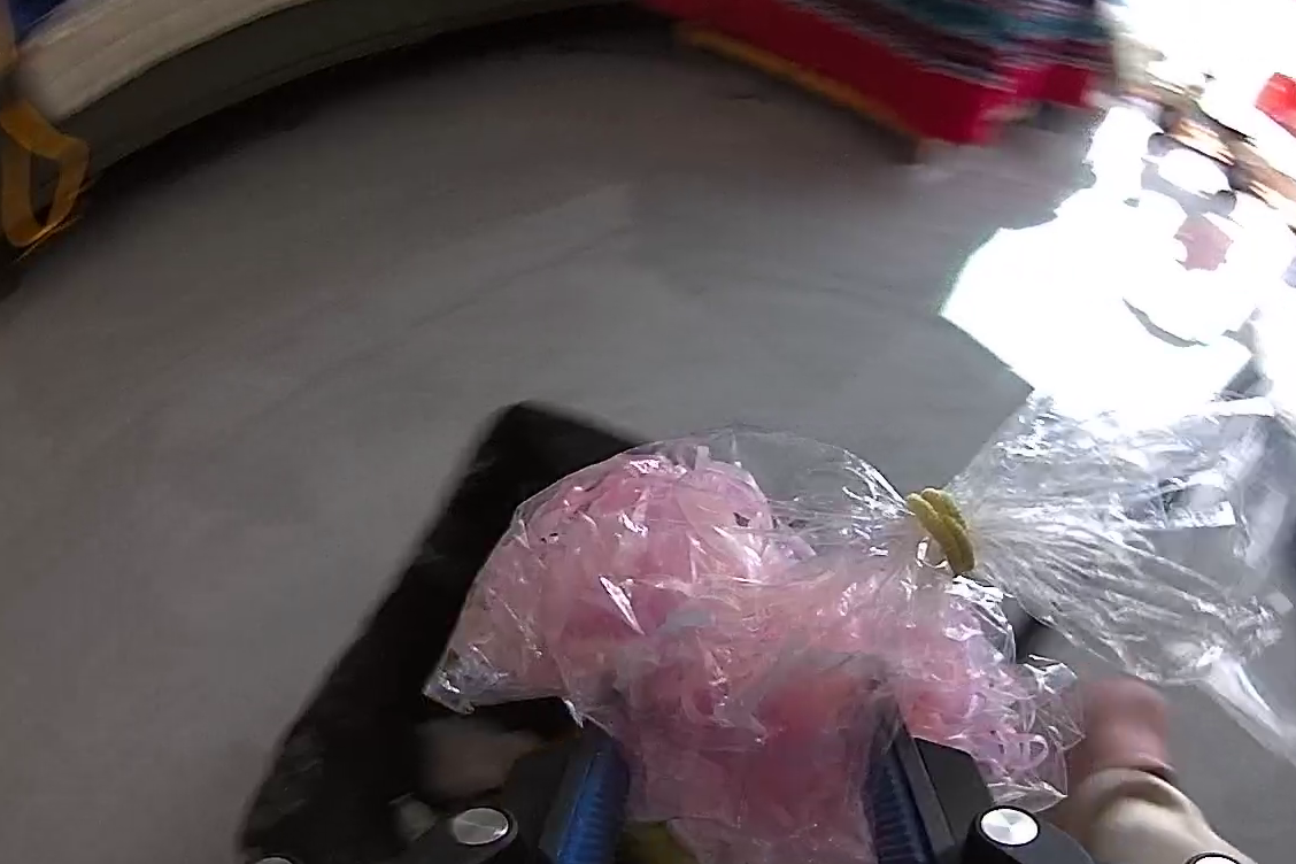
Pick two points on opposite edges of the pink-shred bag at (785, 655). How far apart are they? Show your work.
True size ≈ 6.9 cm
Opposite edges: (674, 831), (892, 487)
Size in pixels = sqrt((892 - 674)^2 + (831 - 487)^2) = 407 px
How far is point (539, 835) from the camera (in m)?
0.075
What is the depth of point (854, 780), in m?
0.100
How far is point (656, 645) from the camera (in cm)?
9.8
